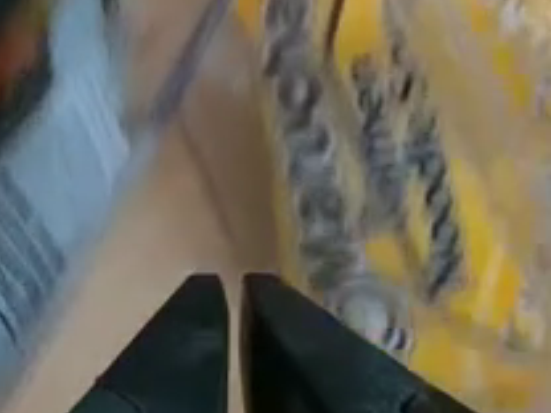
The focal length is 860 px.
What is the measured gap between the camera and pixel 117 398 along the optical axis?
7.1cm

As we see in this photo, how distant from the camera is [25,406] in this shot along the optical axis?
183 millimetres

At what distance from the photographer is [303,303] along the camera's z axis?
9.8cm

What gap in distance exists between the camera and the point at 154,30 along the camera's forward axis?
22.9 cm

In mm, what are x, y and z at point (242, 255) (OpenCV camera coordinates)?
(-9, 12, 219)

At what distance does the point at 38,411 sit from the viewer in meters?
0.184

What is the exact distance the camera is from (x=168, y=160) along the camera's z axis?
21.8 centimetres

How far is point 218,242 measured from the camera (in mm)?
217

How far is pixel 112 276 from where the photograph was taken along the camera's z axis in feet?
0.663

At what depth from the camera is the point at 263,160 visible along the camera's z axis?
23.1 centimetres

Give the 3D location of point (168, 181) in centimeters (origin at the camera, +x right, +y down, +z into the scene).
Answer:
(-2.8, -0.6, 21.6)

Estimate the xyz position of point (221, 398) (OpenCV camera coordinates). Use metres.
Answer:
(-0.005, 0.017, 0.075)
